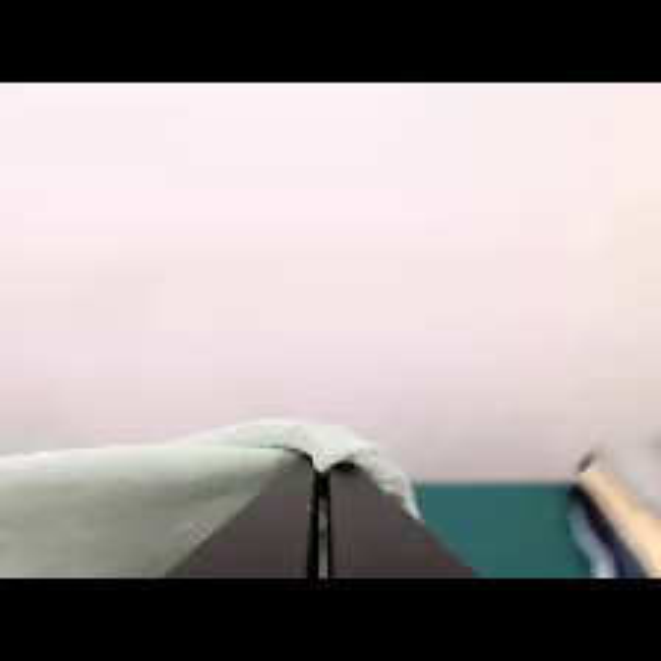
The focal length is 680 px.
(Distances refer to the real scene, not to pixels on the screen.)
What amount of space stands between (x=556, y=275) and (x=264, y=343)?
29.0cm

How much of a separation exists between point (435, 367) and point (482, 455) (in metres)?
0.13

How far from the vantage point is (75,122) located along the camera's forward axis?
1.853 ft

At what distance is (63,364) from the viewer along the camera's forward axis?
27.20 inches

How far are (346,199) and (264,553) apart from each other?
527mm

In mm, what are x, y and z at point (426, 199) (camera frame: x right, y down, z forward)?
(124, -150, 603)

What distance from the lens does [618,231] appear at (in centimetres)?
62.3

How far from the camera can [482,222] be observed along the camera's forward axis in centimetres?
61.7

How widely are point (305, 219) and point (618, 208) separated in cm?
28.1

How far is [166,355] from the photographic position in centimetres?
68.8

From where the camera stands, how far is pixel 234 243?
0.62m

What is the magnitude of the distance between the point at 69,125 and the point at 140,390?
0.883 ft

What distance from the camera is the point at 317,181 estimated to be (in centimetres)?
59.2

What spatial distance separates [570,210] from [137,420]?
476mm

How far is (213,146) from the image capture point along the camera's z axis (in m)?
0.57

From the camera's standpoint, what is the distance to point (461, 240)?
62.7 centimetres

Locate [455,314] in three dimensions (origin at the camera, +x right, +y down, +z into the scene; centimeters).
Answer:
(16.7, -5.3, 66.8)

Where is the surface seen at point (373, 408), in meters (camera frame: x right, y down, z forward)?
(0.092, 0.044, 0.724)
